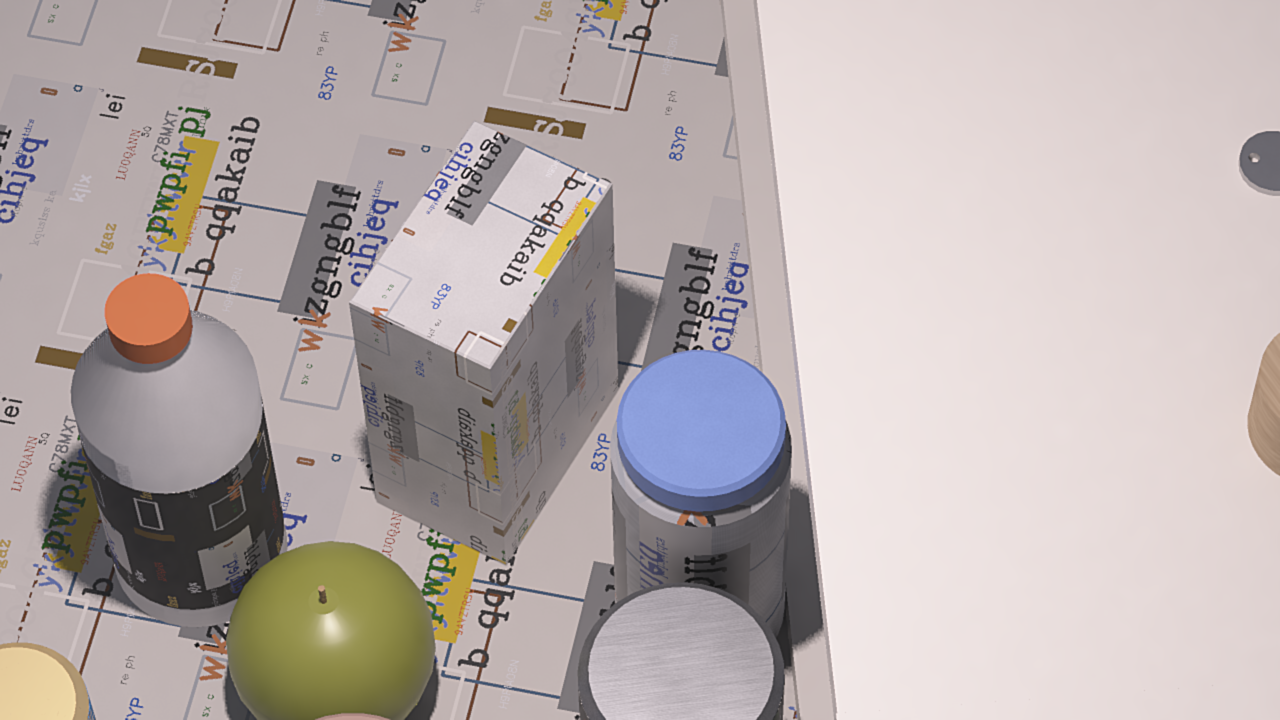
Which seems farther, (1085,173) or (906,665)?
(1085,173)

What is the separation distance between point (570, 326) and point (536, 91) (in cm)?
20.3

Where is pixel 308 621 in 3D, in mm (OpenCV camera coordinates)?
(-123, 97, 1456)

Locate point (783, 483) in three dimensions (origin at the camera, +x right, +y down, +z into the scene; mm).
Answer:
(52, 44, 1418)

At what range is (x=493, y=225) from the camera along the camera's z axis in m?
1.448

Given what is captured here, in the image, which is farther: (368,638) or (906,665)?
(368,638)

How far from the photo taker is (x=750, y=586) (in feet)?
4.788

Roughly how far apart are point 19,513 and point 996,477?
42.5 centimetres

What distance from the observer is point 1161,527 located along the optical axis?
133.9cm

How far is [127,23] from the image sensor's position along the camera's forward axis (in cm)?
168.3

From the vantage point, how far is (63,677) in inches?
54.17

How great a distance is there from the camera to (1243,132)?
142.1 centimetres

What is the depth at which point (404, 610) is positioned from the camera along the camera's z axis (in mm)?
1469

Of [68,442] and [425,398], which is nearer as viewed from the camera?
[425,398]

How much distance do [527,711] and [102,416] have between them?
21.0 cm

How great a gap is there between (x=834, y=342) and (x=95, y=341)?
0.905 feet

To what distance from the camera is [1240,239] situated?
1398 mm

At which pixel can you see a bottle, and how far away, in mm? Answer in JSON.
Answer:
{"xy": [177, 453], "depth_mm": 1424}
